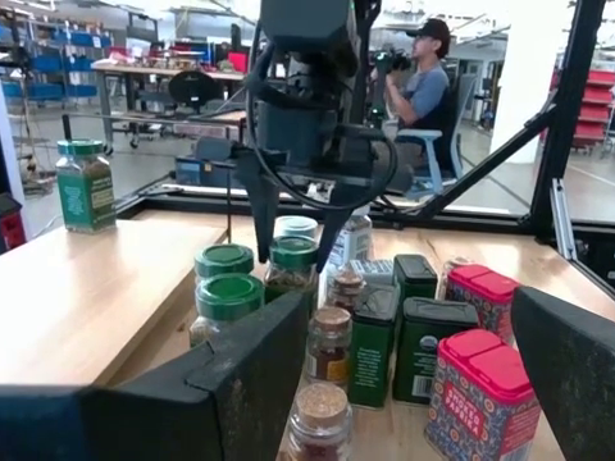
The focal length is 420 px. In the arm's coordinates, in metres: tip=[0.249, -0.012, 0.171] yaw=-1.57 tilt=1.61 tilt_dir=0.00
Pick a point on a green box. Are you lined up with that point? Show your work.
Green box: pixel (437, 319)
Going straight down, the gripper lands: below the image
Error right in the image ≈ 0.050 m
Error up in the image ≈ 0.179 m
Image right, in the arm's axes = (cos(yaw), sin(yaw)) = (cos(-1.57), sin(-1.57)) = (0.001, -1.000)
Image up, in the arm's axes = (-sin(yaw), cos(yaw)) = (1.000, 0.001)
Move = error right × image right + error up × image up = 0.050 × (0.001, -1.000) + 0.179 × (1.000, 0.001) = (0.179, -0.050) m
Goal = tip + move = (0.249, -0.012) + (0.179, -0.050) = (0.428, -0.062) m
Distance to move = √(0.179² + (-0.050)²) = 0.186 m
Lined up (within 0.02 m)? 0.186 ≥ 0.02, so no
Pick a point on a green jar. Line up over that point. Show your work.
Green jar: pixel (292, 264)
Going straight down, the gripper lands: below the image
Error right in the image ≈ -0.067 m
Error up in the image ≈ 0.224 m
Image right, in the arm's axes = (cos(yaw), sin(yaw)) = (cos(-1.57), sin(-1.57)) = (0.001, -1.000)
Image up, in the arm's axes = (-sin(yaw), cos(yaw)) = (1.000, 0.001)
Move = error right × image right + error up × image up = -0.067 × (0.001, -1.000) + 0.224 × (1.000, 0.001) = (0.224, 0.067) m
Goal = tip + move = (0.249, -0.012) + (0.224, 0.067) = (0.473, 0.055) m
Distance to move = √(0.224² + 0.067²) = 0.234 m
Lined up to begin with (within 0.02 m)? 0.234 ≥ 0.02, so no
